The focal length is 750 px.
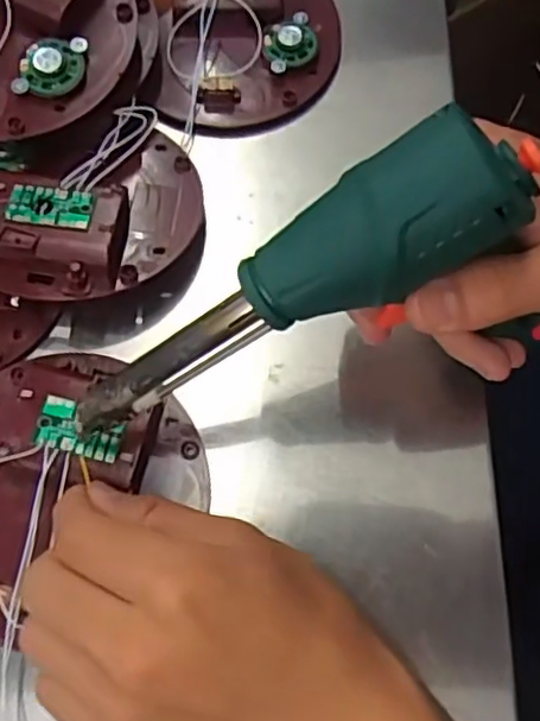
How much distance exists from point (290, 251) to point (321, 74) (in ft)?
0.648

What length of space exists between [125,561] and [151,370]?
0.211 ft

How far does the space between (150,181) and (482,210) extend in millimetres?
197

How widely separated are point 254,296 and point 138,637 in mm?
113

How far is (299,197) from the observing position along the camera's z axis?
37.8cm

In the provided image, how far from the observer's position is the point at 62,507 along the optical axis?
10.94 inches

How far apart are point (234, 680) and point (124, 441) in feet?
0.366

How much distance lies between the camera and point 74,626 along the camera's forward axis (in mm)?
253

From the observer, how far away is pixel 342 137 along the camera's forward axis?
0.392 meters

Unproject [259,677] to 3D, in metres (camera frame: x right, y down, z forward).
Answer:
(-0.004, 0.101, 0.247)

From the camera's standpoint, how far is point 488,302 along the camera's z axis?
240 millimetres

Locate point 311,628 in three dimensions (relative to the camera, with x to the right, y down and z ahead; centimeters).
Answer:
(1.4, 9.0, 26.0)

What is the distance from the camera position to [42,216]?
317 mm

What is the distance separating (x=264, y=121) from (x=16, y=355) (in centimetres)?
17.3

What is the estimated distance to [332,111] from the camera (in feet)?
1.289

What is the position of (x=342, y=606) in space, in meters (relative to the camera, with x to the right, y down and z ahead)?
(0.026, 0.087, 0.273)

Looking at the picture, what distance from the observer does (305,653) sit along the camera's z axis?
25.6 cm

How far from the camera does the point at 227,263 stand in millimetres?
374
